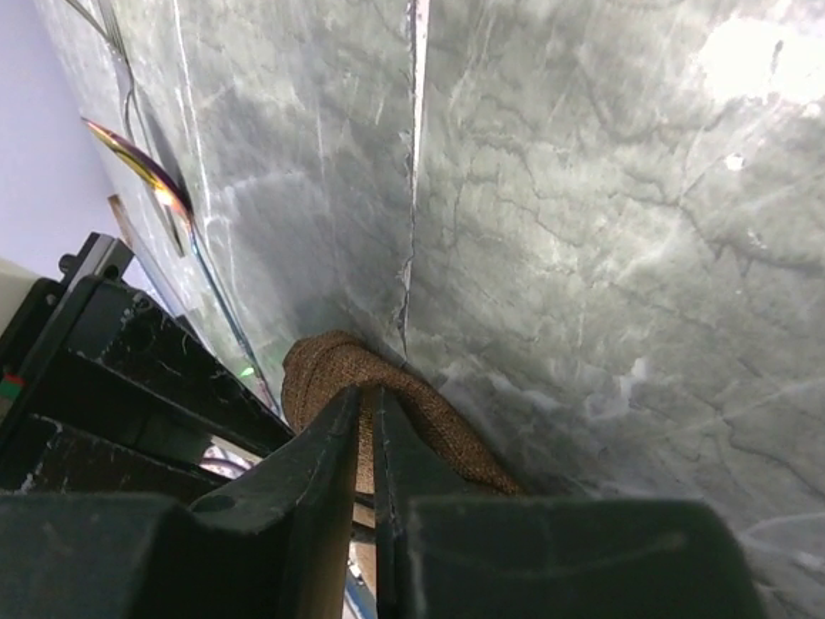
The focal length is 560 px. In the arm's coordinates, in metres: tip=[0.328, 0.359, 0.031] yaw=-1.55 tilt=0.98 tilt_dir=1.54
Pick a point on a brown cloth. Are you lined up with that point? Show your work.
Brown cloth: pixel (327, 362)
Going straight down, the gripper lands at: (365, 401)
Error right in the image ≈ -0.022 m
Error up in the image ≈ -0.008 m, ignoring height (the point only appears above the landing spot because of the viewpoint)
Image right, in the arm's axes = (cos(yaw), sin(yaw)) = (cos(-1.55), sin(-1.55)) = (0.021, -1.000)
Image up, in the arm's axes = (-sin(yaw), cos(yaw)) = (1.000, 0.021)
Move = error right · image right + error up · image up = -0.022 · (0.021, -1.000) + (-0.008) · (1.000, 0.021) = (-0.008, 0.022) m
Goal = tip + move = (0.328, 0.359) + (-0.008, 0.022) = (0.320, 0.381) m
Distance to move = √((-0.008)² + 0.022²) = 0.023 m
Lined up (within 0.02 m)? 0.023 ≥ 0.02, so no
